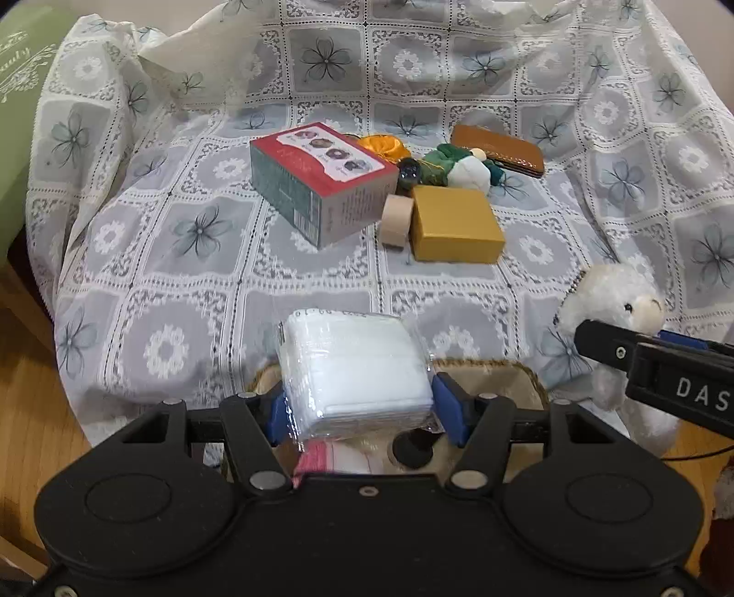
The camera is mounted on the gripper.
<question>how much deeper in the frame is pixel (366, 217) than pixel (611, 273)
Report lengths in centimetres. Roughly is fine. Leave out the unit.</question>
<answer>20</answer>
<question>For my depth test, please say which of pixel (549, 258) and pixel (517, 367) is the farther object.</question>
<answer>pixel (549, 258)</answer>
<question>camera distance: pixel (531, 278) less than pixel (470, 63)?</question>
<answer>Yes</answer>
